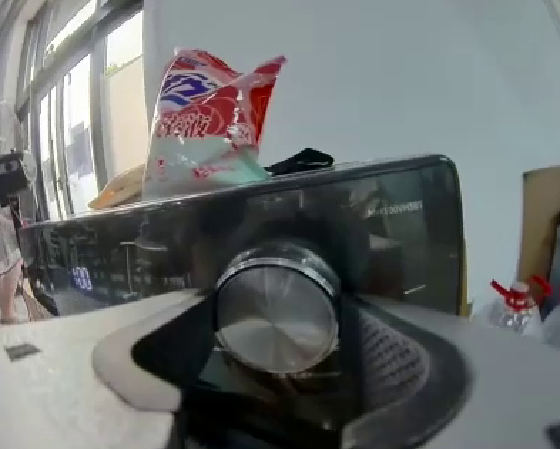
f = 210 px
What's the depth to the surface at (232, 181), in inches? 8.3 inches
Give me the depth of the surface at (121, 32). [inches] 46.4 inches
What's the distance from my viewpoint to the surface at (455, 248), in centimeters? 9.7 centimeters
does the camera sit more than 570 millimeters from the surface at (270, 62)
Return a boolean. false
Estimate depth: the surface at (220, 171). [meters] 0.208 meters
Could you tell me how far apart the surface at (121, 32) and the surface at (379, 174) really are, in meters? 2.431 meters
